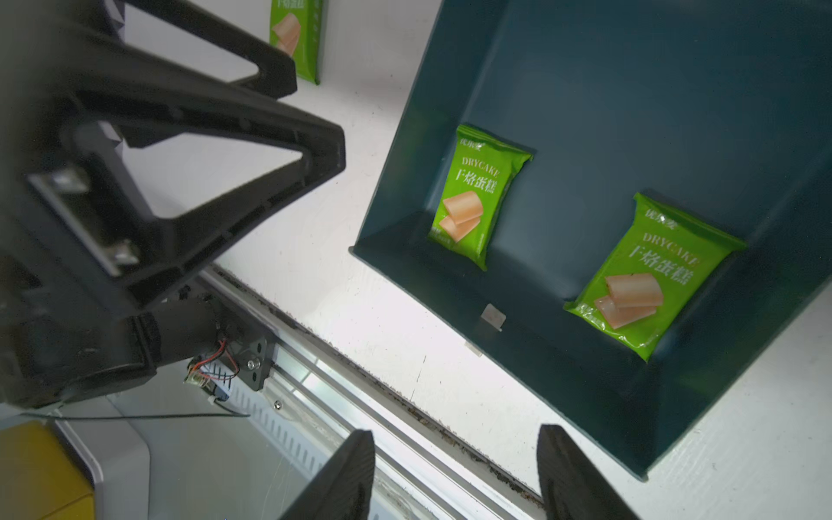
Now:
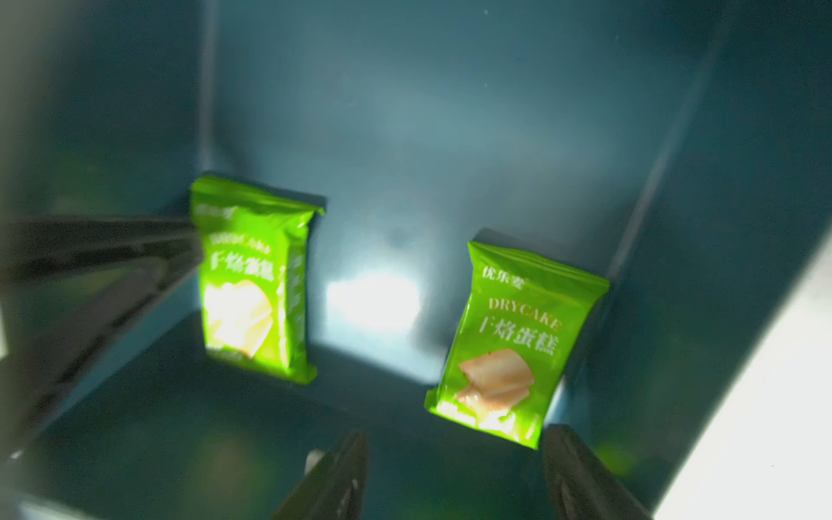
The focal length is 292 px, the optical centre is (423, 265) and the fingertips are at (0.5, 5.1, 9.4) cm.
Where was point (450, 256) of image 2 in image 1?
[614, 204]
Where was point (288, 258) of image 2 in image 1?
[506, 182]
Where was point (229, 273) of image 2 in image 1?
[464, 184]
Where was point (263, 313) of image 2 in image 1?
[475, 214]
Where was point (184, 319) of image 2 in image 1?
[414, 213]
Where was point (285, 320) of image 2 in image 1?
[489, 222]
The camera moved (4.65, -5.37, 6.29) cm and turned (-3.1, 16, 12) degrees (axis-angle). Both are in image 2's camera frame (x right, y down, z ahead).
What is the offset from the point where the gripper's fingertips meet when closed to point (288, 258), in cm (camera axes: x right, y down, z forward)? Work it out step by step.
In image 1: (506, 182)
Lens distortion: small
Corrected for the turn = (506, 182) rotated by (3.1, -16, -12) degrees = (403, 161)
Parallax in x = 403 − 288 = 115 px
Pixels from centre = 403 − 423 = -20 px
Depth = (focal length × move right − pixels from centre × move ahead) ÷ parallax = (292 × 4.65 − (-20) × 6.29) ÷ 115 = (1357.8 − (-125.8)) ÷ 115 = 1483.6 ÷ 115 = 12.9 cm
Right of the camera = (x − centre x) × depth ÷ focal length = (288 − 423) × 12.9 ÷ 292 = -6.0 cm
Down from the camera = (y − centre y) × depth ÷ focal length = (258 − 265) × 12.9 ÷ 292 = -0.3 cm
Offset = (right, down, depth) − fingertips = (-6.0, -0.3, 12.9) − (0.5, 5.1, 9.4) = (-6.5, -5.4, 3.5) cm
Between the fingers? no
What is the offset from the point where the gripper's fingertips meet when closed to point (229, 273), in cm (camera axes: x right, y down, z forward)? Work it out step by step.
In image 1: (464, 184)
Lens distortion: small
Corrected for the turn = (464, 184) rotated by (3.1, -16, -12) degrees = (363, 168)
Parallax in x = 363 − 229 = 134 px
Pixels from centre = 363 − 423 = -60 px
Depth = (focal length × move right − pixels from centre × move ahead) ÷ parallax = (292 × 4.65 − (-60) × 6.29) ÷ 134 = (1357.8 − (-377.4)) ÷ 134 = 1735.2 ÷ 134 = 12.9 cm
Right of the camera = (x − centre x) × depth ÷ focal length = (229 − 423) × 12.9 ÷ 292 = -8.6 cm
Down from the camera = (y − centre y) × depth ÷ focal length = (273 − 265) × 12.9 ÷ 292 = 0.4 cm
Offset = (right, down, depth) − fingertips = (-8.6, 0.4, 12.9) − (0.5, 5.1, 9.4) = (-9.1, -4.7, 3.5) cm
Between the fingers? no
